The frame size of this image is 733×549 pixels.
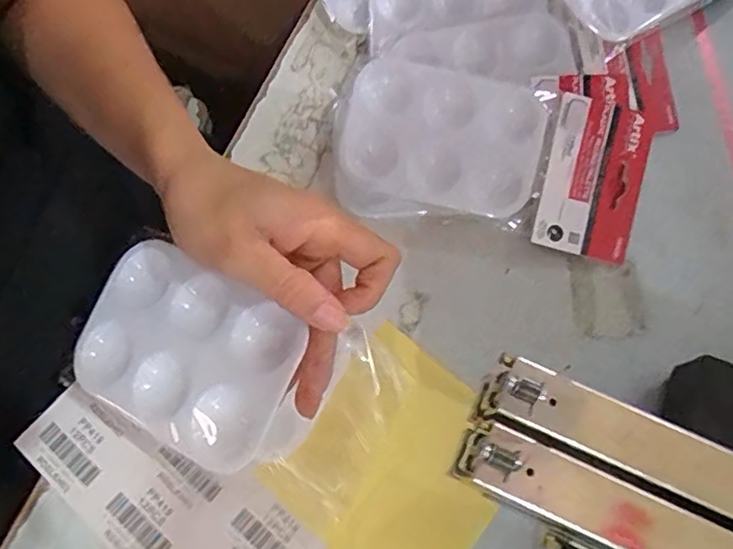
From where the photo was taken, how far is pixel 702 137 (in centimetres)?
39.9

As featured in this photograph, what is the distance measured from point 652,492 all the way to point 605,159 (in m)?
0.223

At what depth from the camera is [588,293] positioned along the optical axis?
36.2cm

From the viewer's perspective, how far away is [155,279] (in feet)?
0.986

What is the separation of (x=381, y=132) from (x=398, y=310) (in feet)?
0.379

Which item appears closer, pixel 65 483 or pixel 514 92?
pixel 65 483

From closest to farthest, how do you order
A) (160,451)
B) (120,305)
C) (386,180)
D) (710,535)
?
1. (710,535)
2. (120,305)
3. (160,451)
4. (386,180)

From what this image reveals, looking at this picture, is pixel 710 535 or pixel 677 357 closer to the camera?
pixel 710 535

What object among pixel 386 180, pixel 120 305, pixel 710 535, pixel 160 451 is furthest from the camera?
pixel 386 180

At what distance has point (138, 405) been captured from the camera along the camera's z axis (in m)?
0.282

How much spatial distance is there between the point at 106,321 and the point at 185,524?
0.123 meters

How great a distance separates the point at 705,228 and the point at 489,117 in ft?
0.542

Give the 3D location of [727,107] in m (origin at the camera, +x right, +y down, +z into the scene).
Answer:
(0.255, -0.118, 0.401)

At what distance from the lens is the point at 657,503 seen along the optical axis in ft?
0.732

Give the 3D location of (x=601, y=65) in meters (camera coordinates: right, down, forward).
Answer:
(0.156, -0.139, 0.379)

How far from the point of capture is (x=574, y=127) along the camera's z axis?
1.210 ft

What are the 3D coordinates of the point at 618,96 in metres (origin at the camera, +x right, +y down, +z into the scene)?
(0.168, -0.119, 0.379)

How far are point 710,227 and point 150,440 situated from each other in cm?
38.5

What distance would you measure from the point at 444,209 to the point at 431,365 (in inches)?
3.97

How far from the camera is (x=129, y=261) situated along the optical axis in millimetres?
305

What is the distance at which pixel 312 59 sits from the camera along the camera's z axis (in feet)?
1.411

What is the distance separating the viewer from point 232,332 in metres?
0.277

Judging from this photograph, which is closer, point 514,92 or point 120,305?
point 120,305
